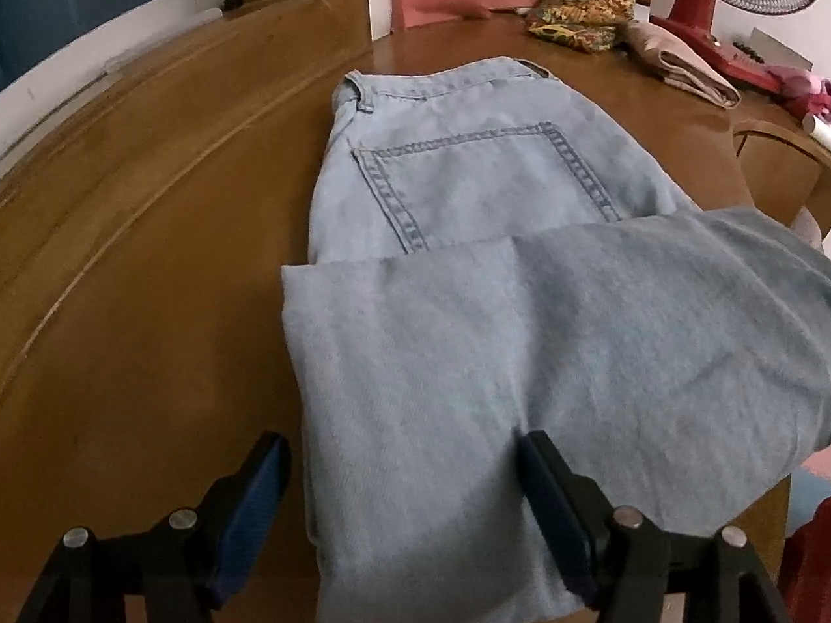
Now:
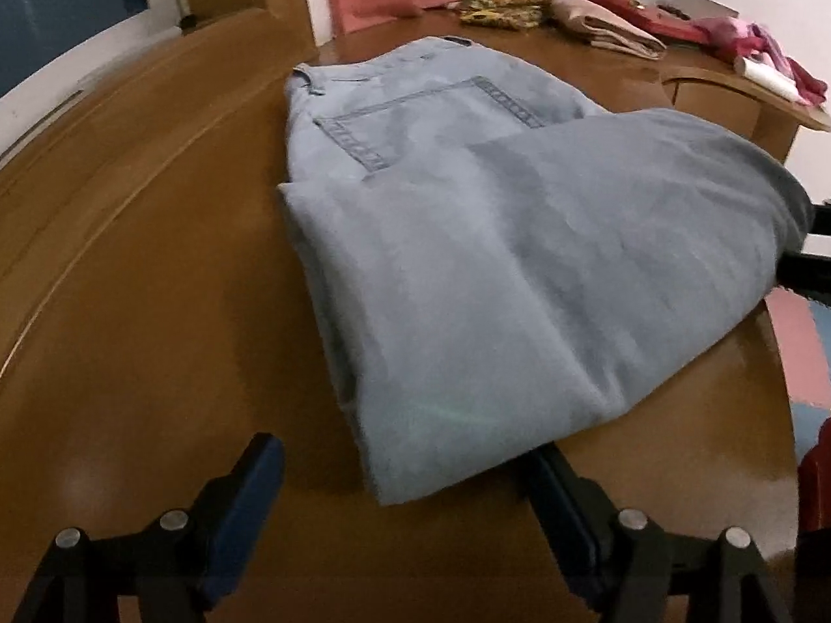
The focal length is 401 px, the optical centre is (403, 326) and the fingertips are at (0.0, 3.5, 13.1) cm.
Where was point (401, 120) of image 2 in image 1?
[448, 172]
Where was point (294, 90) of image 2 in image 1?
[340, 103]
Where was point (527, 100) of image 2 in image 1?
[596, 166]
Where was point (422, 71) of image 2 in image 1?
[486, 104]
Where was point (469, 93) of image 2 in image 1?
[533, 143]
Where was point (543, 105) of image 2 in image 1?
[612, 176]
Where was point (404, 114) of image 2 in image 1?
[453, 164]
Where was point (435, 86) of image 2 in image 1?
[497, 128]
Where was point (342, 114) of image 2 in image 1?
[385, 147]
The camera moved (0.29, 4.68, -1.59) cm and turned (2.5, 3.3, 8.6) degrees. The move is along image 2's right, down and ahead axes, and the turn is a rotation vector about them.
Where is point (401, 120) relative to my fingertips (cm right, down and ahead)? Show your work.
Same point in image 1: (448, 172)
Lens distortion: too large to triangulate
Depth ≈ 21.1 cm
Right of the camera ≈ -0.1 cm
Down from the camera ≈ -11.9 cm
Offset = (right, down, depth) - fingertips = (-0.1, -11.9, 21.1) - (0.0, 3.5, 13.1) = (-0.1, -15.4, 8.0) cm
Between the fingers? no
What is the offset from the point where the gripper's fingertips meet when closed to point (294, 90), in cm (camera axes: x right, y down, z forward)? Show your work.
Same point in image 1: (340, 103)
Lens distortion: too large to triangulate
Depth ≈ 26.0 cm
Right of the camera ≈ -8.3 cm
Down from the camera ≈ -18.0 cm
Offset = (right, down, depth) - fingertips = (-8.3, -18.0, 26.0) - (0.0, 3.5, 13.1) = (-8.3, -21.5, 12.9) cm
Between the fingers? no
